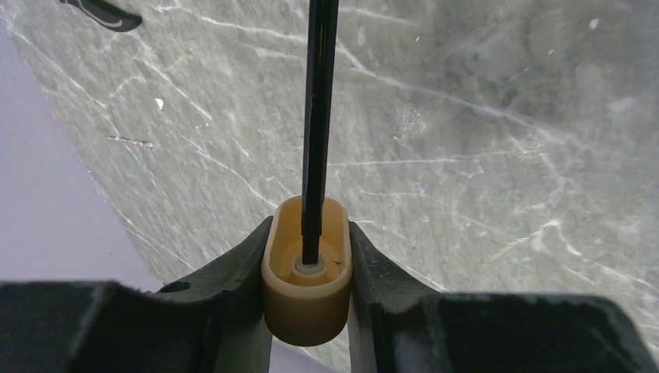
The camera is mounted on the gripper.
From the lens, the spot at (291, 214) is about 132 mm away.
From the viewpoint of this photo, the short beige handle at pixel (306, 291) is 97 mm away.
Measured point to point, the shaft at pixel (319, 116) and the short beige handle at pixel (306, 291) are 51 mm apart.
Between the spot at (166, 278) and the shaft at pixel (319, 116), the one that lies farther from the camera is the spot at (166, 278).
